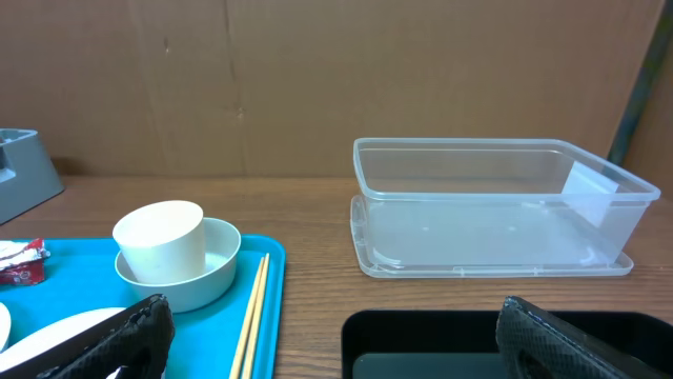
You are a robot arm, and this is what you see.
> Suppose someone pokes the teal tray at (x=82, y=287) so it slides right in the picture; does it go toward the centre or away from the centre of the frame?
toward the centre
> If a marble started at the white cup and rolled straight toward the left edge of the photo, would it cross the photo's centre line?
no
> For someone behind the camera facing the same way, is the white cup on their left-hand side?
yes
